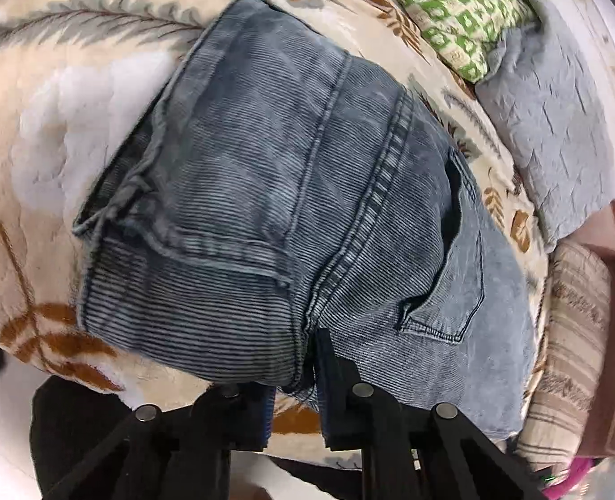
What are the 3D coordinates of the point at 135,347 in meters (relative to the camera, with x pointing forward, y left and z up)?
(0.075, 0.058, -0.032)

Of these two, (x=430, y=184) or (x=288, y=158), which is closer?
(x=288, y=158)

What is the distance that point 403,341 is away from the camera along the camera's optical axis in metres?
0.143

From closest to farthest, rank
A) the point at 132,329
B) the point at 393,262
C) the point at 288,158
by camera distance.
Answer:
the point at 132,329, the point at 288,158, the point at 393,262

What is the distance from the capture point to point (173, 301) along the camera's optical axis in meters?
0.079

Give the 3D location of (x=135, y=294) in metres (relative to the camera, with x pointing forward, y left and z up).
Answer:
(0.076, 0.056, -0.014)

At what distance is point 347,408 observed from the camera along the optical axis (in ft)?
0.231

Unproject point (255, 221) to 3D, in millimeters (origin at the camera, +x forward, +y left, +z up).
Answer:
(92, 18, 10)

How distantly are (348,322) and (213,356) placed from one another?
0.209 ft

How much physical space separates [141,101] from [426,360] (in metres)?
0.217

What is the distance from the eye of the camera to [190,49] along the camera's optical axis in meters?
0.109

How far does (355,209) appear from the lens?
0.113m

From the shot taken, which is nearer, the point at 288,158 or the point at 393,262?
the point at 288,158

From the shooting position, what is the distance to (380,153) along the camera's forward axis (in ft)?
0.377

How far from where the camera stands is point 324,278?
0.364 feet

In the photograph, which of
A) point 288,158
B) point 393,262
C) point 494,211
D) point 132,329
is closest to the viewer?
point 132,329

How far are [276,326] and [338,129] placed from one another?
0.083m

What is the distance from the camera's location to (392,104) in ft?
0.396

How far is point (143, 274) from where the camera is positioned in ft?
0.253

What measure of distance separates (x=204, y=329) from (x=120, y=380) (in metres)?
0.054

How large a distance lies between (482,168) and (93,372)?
1.506 ft

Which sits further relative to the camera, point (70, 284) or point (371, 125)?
point (371, 125)

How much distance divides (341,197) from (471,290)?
5.92 inches
